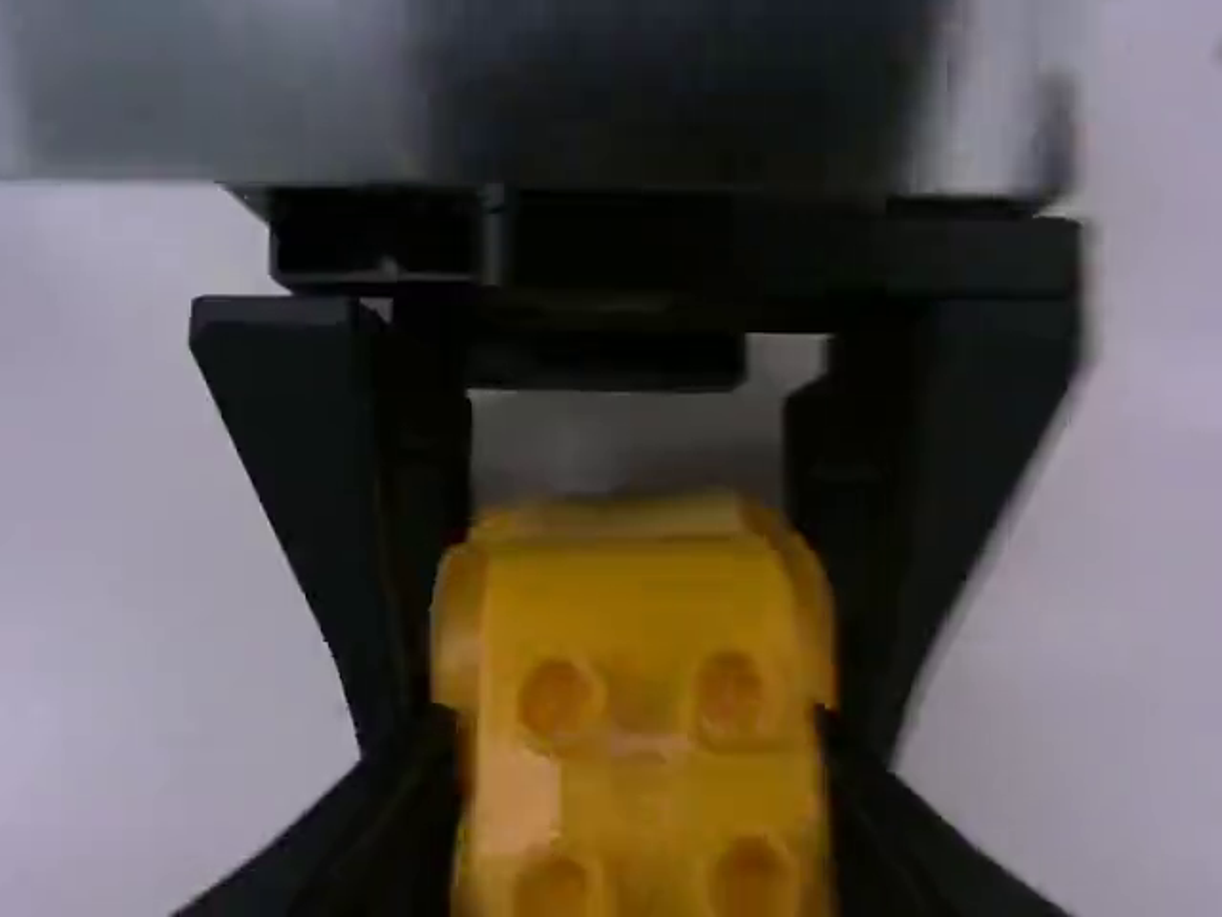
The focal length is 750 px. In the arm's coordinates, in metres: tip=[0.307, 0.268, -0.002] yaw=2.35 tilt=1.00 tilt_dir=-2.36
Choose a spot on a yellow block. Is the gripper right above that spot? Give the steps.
Yellow block: pixel (634, 669)
Going straight down, the gripper lands at: (618, 742)
Offset right in the image ≈ 0.001 m
Offset up in the image ≈ 0.003 m
Image right, in the arm's axes = (cos(yaw), sin(yaw)) = (cos(2.35), sin(2.35)) = (-0.703, 0.711)
Image up, in the arm's axes = (-sin(yaw), cos(yaw)) = (-0.711, -0.703)
Move = offset right × image right + offset up × image up = 0.001 × (-0.703, 0.711) + 0.003 × (-0.711, -0.703) = (-0.003, -0.001) m
Goal = tip + move = (0.307, 0.268) + (-0.003, -0.001) = (0.304, 0.267) m
Distance to move = √((-0.003)² + (-0.001)²) = 0.003 m
Lined up (within 0.02 m)? 0.003 < 0.02, so yes
